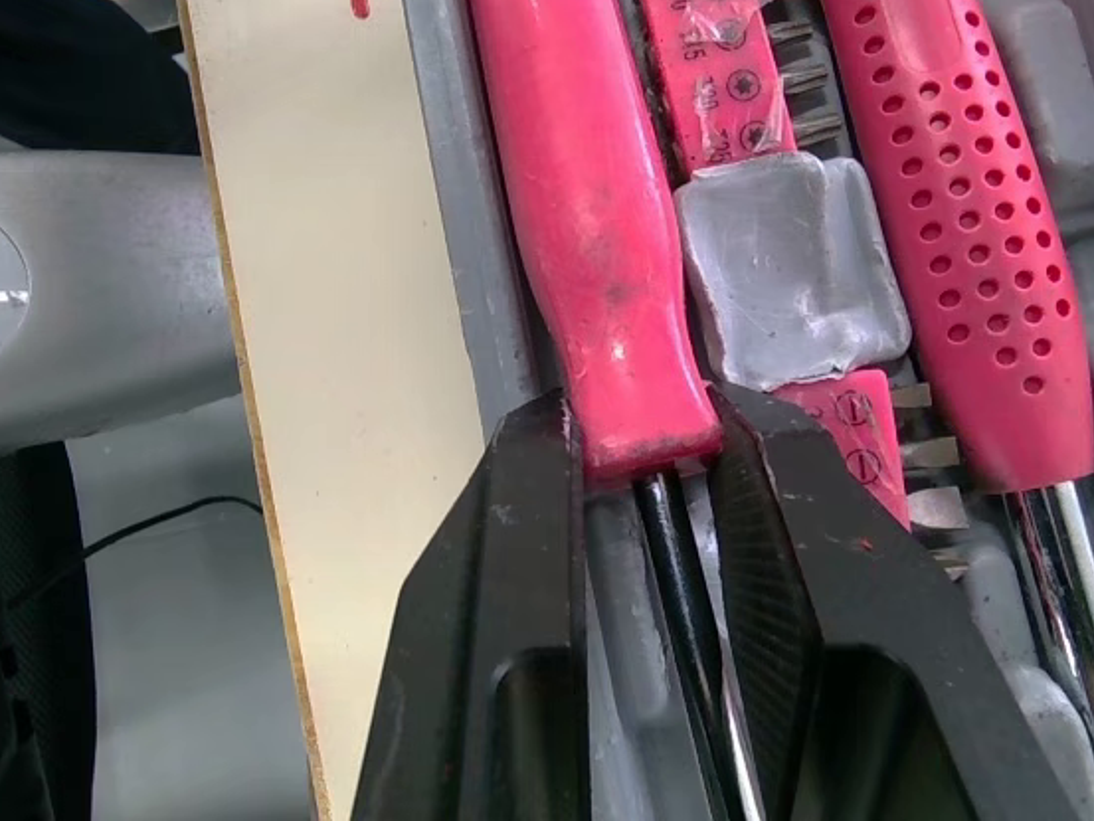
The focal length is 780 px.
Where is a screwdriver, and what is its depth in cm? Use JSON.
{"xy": [940, 169], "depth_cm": 10.1}
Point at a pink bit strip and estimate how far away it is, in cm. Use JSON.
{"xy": [701, 18], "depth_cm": 10.4}
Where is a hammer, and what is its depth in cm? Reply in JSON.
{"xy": [584, 208], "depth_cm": 9.4}
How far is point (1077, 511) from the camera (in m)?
0.097
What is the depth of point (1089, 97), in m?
0.104
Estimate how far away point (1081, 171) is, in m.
0.103
